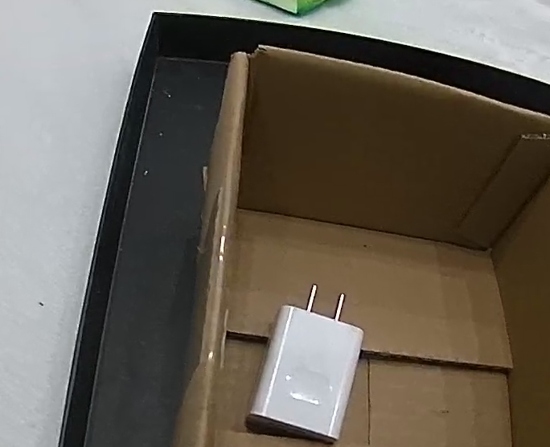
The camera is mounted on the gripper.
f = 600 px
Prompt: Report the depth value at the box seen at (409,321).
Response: 256 mm

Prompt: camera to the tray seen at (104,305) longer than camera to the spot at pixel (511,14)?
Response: no

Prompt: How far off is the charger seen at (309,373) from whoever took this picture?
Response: 213 mm

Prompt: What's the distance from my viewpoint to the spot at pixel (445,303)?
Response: 265 mm

